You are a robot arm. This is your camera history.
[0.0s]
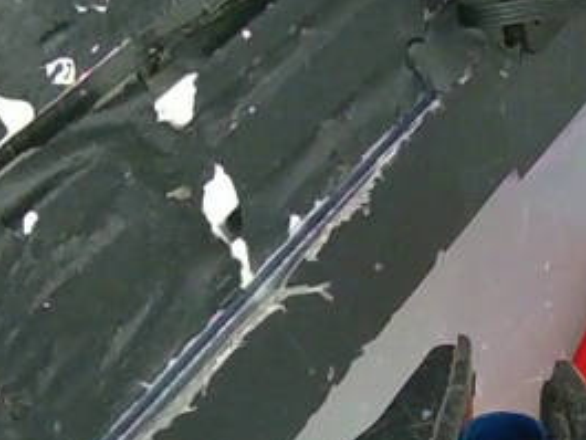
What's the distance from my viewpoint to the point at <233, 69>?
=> roughly 256 mm
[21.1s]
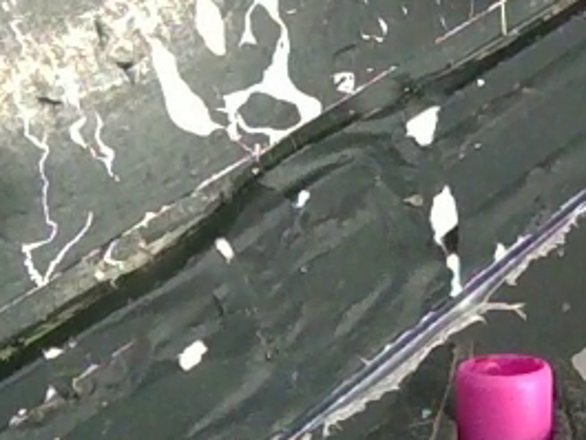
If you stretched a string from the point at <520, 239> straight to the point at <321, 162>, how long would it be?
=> roughly 87 mm
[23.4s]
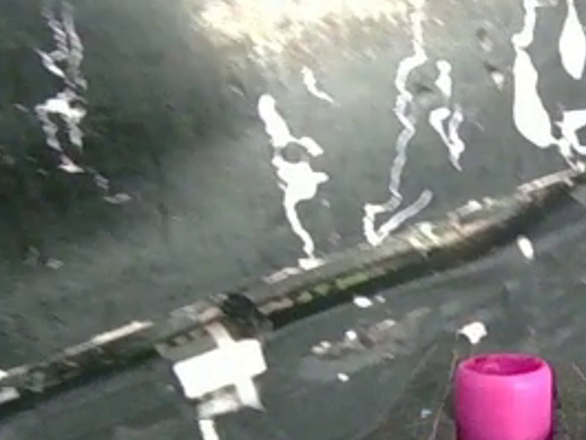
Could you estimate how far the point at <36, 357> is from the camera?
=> roughly 236 mm
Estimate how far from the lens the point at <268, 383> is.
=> roughly 258 mm
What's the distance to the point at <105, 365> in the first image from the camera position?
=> roughly 250 mm
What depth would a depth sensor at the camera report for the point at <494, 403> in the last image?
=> roughly 112 mm
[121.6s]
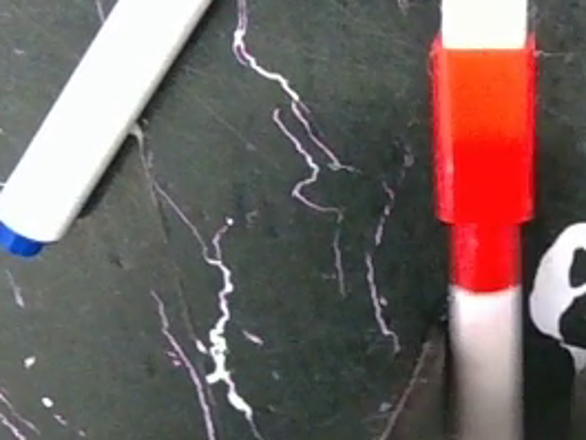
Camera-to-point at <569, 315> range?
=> roughly 141 mm
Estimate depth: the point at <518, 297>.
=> roughly 141 mm
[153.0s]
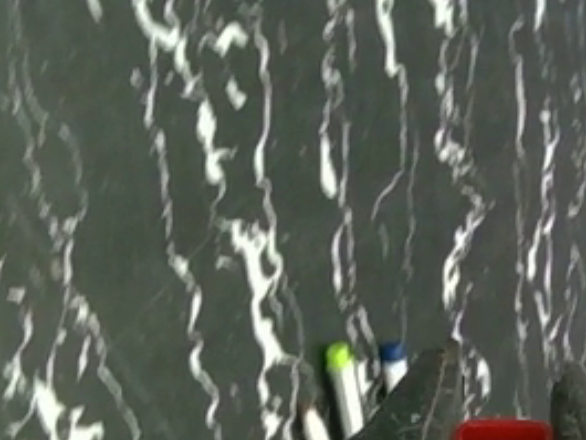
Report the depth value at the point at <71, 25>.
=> roughly 314 mm
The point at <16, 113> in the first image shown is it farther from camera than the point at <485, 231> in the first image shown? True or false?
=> false
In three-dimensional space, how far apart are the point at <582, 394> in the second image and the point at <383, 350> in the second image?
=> roughly 183 mm
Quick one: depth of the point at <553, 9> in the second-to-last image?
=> roughly 125 mm
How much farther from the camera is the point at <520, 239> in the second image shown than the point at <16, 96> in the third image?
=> 107 mm
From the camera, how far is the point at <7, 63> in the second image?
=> roughly 222 mm
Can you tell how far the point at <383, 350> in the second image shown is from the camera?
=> roughly 297 mm
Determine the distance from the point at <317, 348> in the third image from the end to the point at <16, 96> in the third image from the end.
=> roughly 96 mm
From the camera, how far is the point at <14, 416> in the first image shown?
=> roughly 235 mm
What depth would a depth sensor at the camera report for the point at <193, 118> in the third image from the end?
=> roughly 225 mm
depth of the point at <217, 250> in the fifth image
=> roughly 369 mm
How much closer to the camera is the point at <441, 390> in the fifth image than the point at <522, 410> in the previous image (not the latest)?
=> 26 mm
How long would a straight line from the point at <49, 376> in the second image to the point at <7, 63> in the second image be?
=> roughly 74 mm
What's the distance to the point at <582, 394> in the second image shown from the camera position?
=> roughly 116 mm
